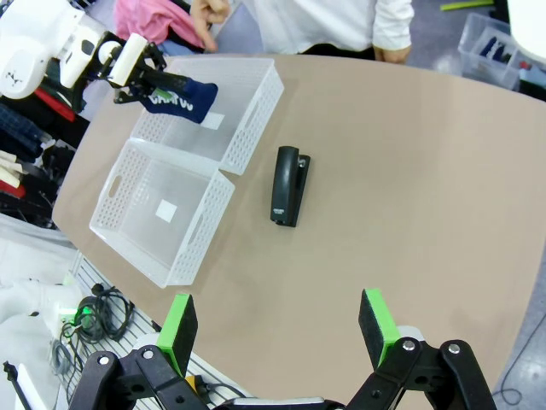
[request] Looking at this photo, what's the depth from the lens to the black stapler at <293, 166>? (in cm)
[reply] 44.9 cm
